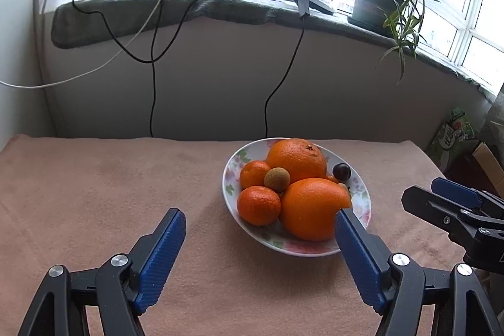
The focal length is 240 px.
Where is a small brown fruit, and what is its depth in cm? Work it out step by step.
Pixel: (276, 179)
Endpoints: (267, 173), (289, 184)
Size in pixels = √((289 - 267)² + (184 - 173)²) = 25 px
True size ≈ 2.5 cm
Depth = focal length · true size / size in pixels = 240 · 2.5 / 25 = 24.0 cm
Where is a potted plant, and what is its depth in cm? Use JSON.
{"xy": [389, 6], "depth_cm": 42.5}
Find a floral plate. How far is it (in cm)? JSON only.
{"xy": [272, 236], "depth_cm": 22.6}
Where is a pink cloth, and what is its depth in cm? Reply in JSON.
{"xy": [283, 324], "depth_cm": 17.1}
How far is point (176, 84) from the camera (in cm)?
42.6
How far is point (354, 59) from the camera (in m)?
0.485
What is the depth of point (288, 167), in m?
0.268
